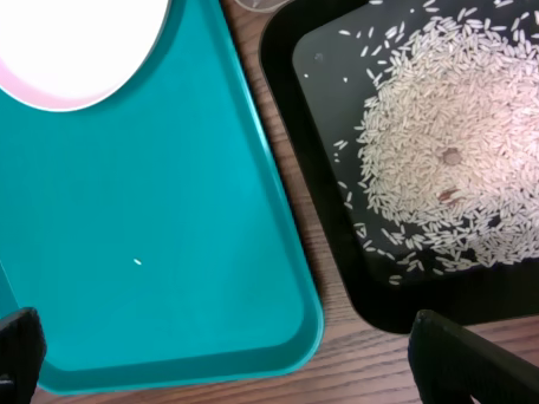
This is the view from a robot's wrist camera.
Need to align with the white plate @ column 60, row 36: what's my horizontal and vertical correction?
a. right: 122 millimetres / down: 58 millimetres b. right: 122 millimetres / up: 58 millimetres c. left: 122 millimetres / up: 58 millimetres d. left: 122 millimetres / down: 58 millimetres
c
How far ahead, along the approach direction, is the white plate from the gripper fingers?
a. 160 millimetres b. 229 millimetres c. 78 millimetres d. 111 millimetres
b
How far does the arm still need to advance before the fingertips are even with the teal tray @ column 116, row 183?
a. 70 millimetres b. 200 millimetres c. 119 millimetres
b
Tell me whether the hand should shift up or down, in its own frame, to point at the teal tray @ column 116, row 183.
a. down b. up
a
